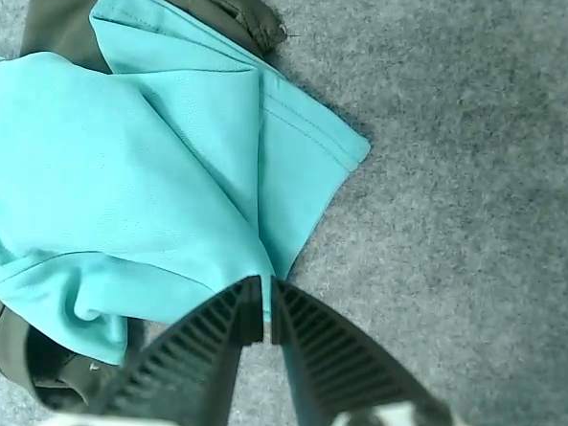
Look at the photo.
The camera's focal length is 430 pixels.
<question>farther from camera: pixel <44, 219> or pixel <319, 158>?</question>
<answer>pixel <319, 158></answer>
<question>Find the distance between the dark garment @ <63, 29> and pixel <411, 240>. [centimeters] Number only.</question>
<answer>20.0</answer>
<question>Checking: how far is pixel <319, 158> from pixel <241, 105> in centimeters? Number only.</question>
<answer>4.6</answer>
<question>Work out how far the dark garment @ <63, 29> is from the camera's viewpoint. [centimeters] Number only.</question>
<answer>20.2</answer>
